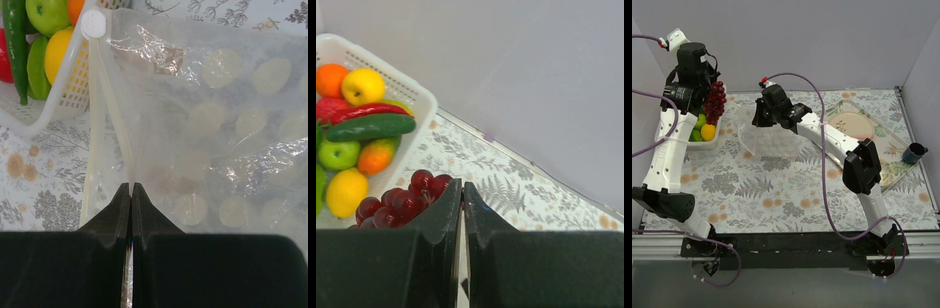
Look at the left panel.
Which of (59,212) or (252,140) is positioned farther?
(59,212)

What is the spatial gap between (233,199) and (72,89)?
237mm

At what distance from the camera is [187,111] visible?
1.038ft

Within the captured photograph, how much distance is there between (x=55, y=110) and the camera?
11.58 inches

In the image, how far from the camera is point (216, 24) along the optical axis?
30.6cm

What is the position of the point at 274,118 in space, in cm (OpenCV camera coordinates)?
(13.4, -4.0, 29.1)

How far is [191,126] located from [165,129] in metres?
0.03

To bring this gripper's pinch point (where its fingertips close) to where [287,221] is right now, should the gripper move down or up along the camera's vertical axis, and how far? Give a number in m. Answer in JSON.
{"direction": "down", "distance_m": 0.053}

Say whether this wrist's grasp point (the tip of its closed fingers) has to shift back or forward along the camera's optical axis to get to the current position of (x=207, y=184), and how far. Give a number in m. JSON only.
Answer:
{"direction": "forward", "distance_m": 0.168}

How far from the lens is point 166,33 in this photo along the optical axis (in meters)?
0.32

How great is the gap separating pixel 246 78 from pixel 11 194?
1.404 ft

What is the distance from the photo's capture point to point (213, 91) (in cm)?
30.6

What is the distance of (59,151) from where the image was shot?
0.40 meters

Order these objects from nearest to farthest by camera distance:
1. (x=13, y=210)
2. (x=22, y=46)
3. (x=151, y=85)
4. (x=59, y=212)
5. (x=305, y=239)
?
(x=305, y=239), (x=151, y=85), (x=22, y=46), (x=59, y=212), (x=13, y=210)

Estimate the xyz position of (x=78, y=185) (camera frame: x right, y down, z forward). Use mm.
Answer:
(-118, 48, 382)

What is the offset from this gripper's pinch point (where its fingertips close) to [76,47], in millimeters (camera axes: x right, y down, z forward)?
(-67, -132, 109)

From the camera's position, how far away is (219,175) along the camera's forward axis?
312mm

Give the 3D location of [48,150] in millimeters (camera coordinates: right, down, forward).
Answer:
(-178, -7, 409)

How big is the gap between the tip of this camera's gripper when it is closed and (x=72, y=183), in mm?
266

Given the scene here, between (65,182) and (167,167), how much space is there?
0.580ft

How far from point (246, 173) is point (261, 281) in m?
0.29

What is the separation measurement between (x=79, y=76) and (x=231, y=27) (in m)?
0.19

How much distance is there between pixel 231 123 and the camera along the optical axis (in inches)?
12.00

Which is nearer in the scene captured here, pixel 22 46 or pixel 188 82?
pixel 188 82

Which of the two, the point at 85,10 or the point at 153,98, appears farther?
the point at 153,98

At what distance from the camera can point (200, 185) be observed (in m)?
0.32

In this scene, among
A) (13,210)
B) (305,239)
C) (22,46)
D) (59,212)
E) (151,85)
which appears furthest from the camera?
(13,210)
